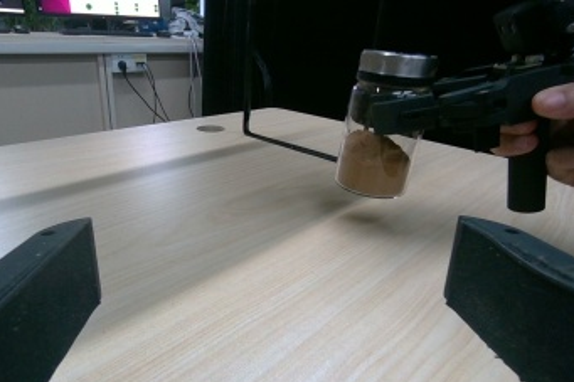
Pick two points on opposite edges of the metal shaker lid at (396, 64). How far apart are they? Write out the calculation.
Actual span ≈ 5.2 cm
Endpoints: (361, 61), (436, 68)
Span in the image = √((436 - 361)² + (68 - 61)²) = 75 px
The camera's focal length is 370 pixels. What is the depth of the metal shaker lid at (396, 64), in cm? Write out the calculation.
Distance = focal length × actual span / span in the image = 370 × 5.2 / 75 = 25.7 cm
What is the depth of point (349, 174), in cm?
29.6
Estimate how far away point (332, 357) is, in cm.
18.8
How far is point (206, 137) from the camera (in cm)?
57.5
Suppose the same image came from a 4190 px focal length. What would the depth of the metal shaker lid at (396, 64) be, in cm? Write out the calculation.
Distance = focal length × actual span / span in the image = 4190 × 5.2 / 75 = 290.5 cm
